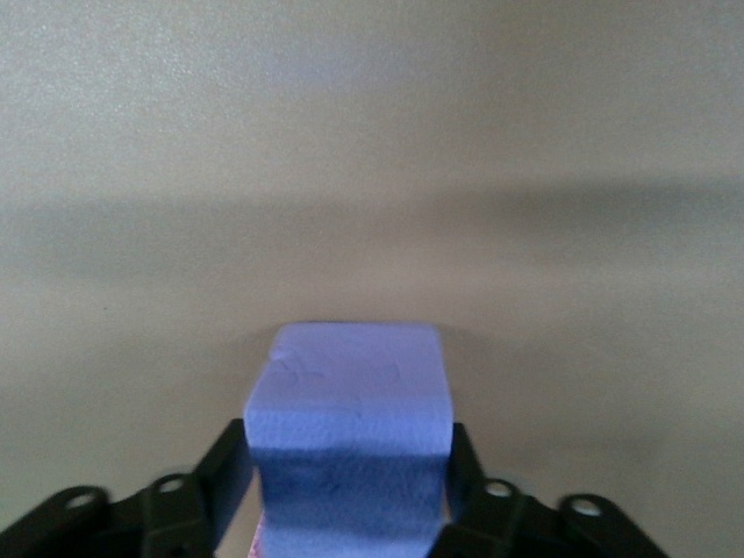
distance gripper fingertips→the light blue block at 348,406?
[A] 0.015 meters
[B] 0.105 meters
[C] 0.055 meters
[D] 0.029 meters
[C] 0.055 meters
